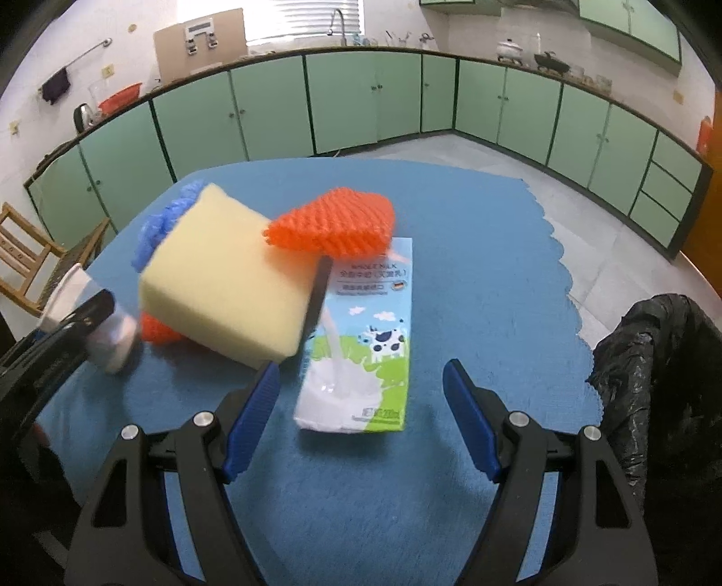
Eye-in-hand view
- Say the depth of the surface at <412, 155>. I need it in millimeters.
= 1640
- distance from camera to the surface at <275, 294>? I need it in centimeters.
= 14.2
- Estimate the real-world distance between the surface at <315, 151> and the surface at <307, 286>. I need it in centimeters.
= 166.3
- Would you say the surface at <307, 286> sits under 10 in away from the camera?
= yes
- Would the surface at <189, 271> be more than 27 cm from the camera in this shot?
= no
